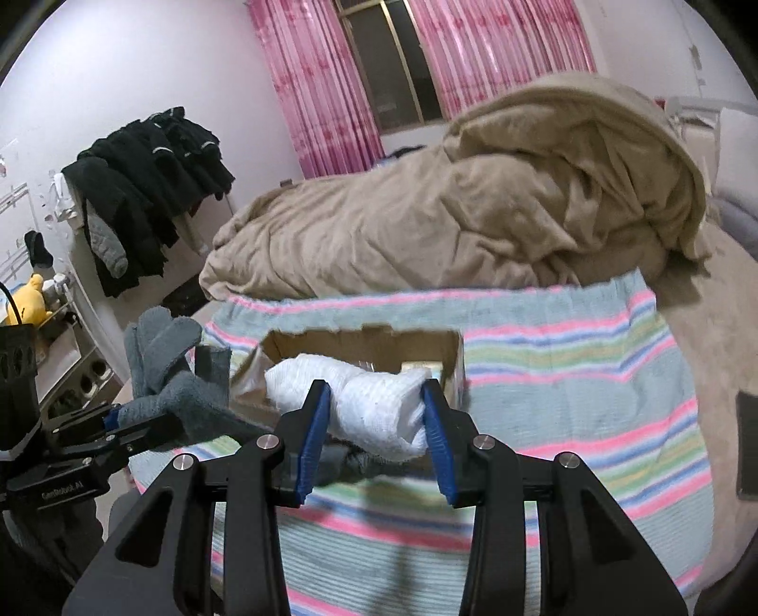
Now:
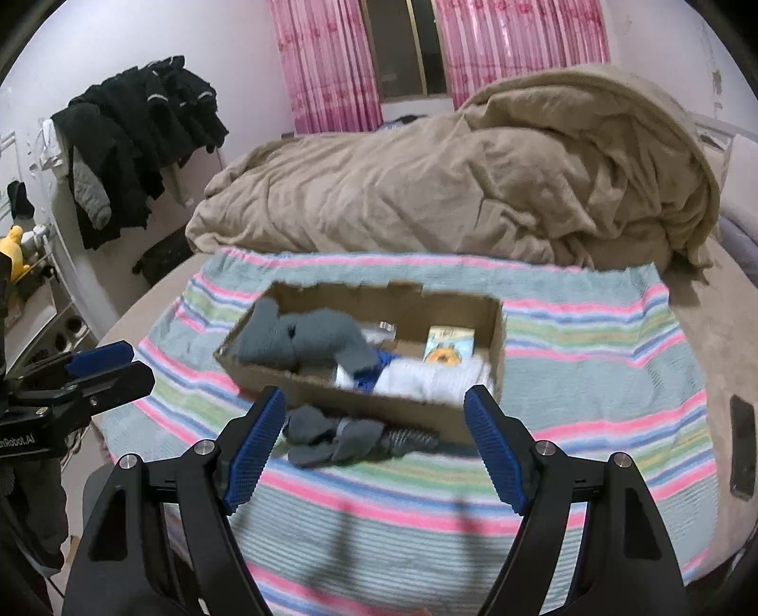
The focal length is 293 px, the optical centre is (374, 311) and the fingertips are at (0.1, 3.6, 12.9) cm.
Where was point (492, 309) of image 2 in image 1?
[455, 342]
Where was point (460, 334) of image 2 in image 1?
[428, 367]
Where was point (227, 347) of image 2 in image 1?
[234, 389]
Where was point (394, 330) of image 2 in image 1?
[372, 367]
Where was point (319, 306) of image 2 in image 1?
[309, 350]
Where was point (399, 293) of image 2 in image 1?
[372, 334]
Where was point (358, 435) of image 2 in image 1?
[331, 458]
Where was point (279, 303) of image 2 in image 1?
[269, 352]
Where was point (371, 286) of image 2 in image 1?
[349, 330]
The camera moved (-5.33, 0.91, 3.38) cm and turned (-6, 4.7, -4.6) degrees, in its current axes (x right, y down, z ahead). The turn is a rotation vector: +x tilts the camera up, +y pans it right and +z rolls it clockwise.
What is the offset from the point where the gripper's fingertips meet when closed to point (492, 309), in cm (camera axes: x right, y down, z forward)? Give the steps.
In image 1: (455, 342)
Lens distortion: too large to triangulate
Depth ≈ 26.1 cm
Right of the camera ≈ 11.1 cm
Down from the camera ≈ -0.1 cm
Offset = (right, down, depth) − fingertips = (11.1, -0.1, 26.1) − (0.1, 3.6, 12.9) = (11.0, -3.7, 13.2) cm
Is that point where the fingertips would close? no
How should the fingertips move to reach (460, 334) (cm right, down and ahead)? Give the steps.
In image 1: (428, 367)
Lens distortion: small
Without the rotation = (428, 367) rotated by (6, -4.7, 4.6) degrees = (400, 338)
Parallax in x = 400 − 460 = -60 px
Pixels from centre = 400 − 374 = 26 px
Depth = (focal length × move right − pixels from centre × move ahead) ÷ parallax = (293 × (-5.33) − 26 × 3.38) ÷ (-60) = (-1561.69 − 87.88) ÷ (-60) = -1649.57 ÷ (-60) = 27.5 cm
Right of the camera ≈ 8.3 cm
Down from the camera ≈ 2.2 cm
Offset = (right, down, depth) − fingertips = (8.3, 2.2, 27.5) − (0.1, 3.6, 12.9) = (8.2, -1.4, 14.6) cm
Is that point where the fingertips would close? no
